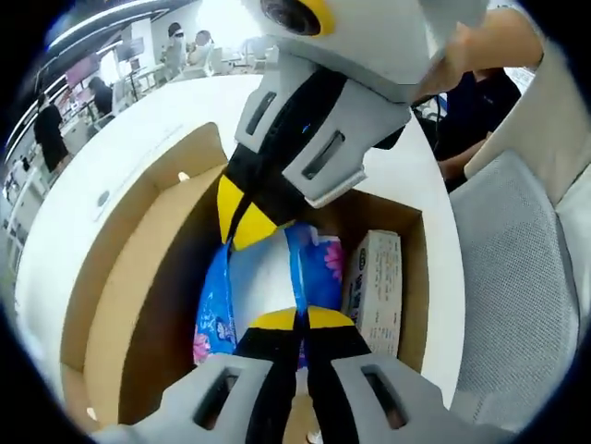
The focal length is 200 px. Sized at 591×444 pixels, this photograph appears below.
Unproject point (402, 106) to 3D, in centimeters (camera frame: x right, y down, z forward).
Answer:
(4.2, -4.8, 6.5)

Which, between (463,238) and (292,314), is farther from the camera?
(463,238)

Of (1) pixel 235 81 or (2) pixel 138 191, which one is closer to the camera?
(2) pixel 138 191

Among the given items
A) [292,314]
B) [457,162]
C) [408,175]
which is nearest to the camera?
[292,314]

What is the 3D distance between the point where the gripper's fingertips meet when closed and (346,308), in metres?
0.047

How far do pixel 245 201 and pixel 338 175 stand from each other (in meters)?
0.056

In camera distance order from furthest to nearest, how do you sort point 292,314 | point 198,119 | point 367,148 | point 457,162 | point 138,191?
point 457,162
point 198,119
point 138,191
point 292,314
point 367,148

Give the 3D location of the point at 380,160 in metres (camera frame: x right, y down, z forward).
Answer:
(0.133, -0.102, 0.303)

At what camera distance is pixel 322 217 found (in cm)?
15.3

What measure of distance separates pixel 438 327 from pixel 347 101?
0.750ft

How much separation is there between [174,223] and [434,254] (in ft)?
0.900

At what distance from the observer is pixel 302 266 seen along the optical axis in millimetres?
129

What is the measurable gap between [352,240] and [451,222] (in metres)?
0.204

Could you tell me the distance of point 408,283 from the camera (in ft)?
0.379

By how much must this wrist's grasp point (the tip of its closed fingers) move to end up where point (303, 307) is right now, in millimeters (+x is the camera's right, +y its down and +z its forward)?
(3, 2, -16)

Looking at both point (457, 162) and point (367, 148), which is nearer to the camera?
point (367, 148)

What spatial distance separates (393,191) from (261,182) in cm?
22.5

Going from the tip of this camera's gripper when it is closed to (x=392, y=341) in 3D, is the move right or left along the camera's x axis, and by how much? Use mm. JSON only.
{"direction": "right", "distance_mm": 59}

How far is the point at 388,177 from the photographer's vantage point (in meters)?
0.279

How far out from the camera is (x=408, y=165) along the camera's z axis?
307 mm

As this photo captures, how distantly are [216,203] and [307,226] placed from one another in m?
0.070

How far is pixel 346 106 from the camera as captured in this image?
7.5cm

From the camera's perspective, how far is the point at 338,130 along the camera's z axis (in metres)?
0.080

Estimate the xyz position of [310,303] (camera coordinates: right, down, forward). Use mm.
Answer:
(6, 57, 126)

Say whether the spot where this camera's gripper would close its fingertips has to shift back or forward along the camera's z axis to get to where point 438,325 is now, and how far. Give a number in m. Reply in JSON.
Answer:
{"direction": "forward", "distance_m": 0.029}

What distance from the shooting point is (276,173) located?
9.8 centimetres

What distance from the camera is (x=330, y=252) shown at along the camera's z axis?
150 mm
